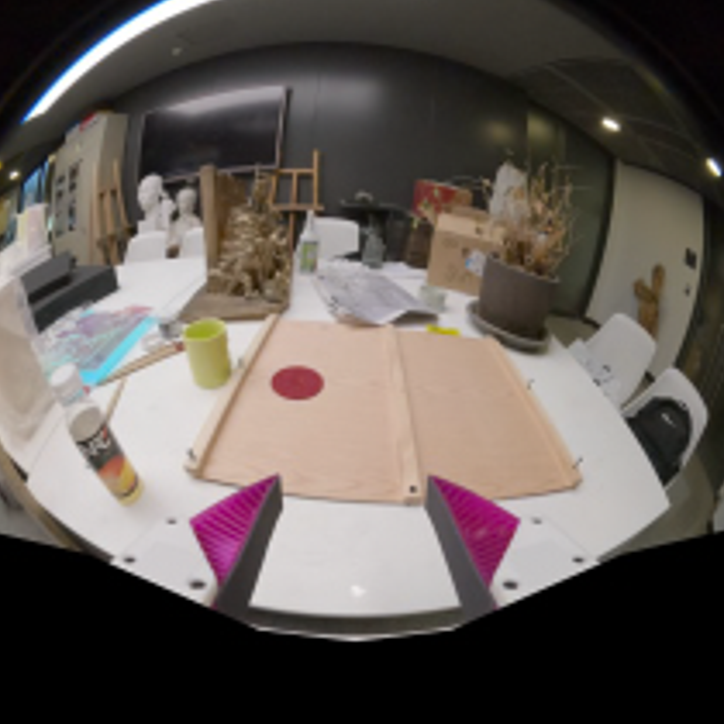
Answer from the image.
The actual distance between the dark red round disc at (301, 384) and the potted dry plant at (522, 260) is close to 64.9cm.
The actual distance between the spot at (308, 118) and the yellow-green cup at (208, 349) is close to 254.8cm.
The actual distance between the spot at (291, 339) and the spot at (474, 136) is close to 275.4cm.
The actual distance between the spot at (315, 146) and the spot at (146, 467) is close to 264.5cm.
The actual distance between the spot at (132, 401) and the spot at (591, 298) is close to 461.3cm.
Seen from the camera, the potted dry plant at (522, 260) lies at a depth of 69.6cm.
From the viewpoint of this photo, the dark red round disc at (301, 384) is 50.0cm away.
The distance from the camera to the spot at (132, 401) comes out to 40.5cm.
